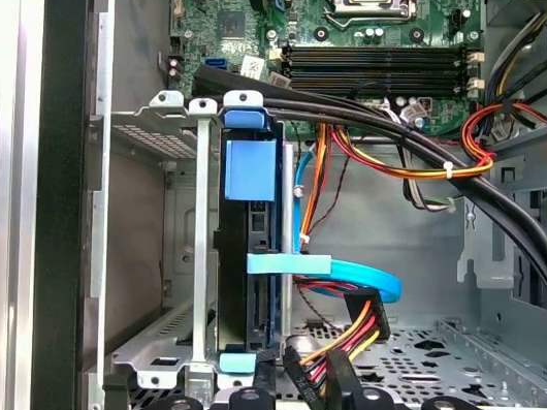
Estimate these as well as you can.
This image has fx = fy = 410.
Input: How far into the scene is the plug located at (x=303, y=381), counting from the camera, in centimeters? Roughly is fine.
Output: 16 centimeters
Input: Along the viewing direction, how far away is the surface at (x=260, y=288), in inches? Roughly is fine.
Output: 7 inches
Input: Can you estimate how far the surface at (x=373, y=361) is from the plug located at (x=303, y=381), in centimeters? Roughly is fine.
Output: 10 centimeters
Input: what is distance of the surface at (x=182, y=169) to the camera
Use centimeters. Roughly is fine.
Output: 33 centimeters
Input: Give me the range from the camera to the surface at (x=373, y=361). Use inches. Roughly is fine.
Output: 10 inches
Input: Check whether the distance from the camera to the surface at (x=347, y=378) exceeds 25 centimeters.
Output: Nope
